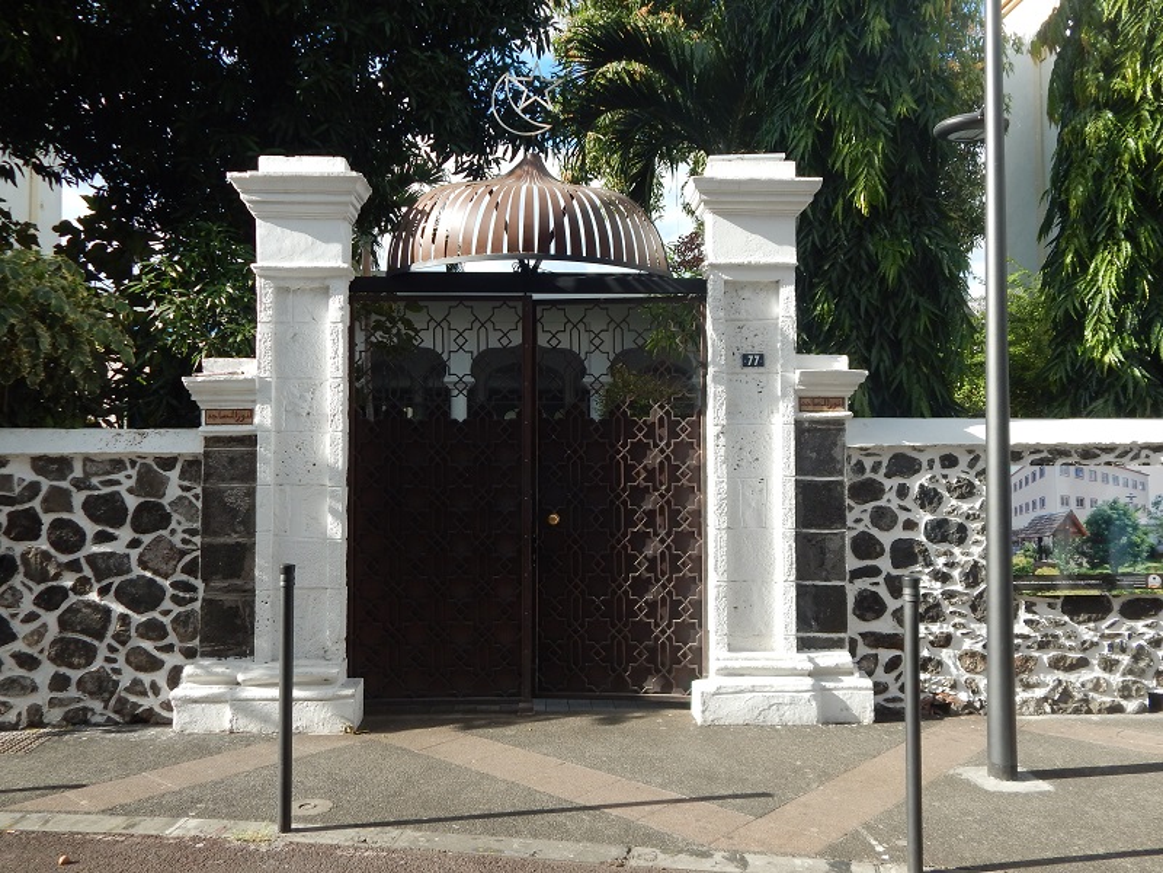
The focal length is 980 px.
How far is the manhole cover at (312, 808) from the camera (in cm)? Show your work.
Opposite edges: (293, 807), (332, 807)
Actual size ~ 18.2 cm
Size in the image = 332 - 293 = 39 px
Depth = focal length * actual size / size in the image = 980 * 18.2 / 39 = 457.3 cm
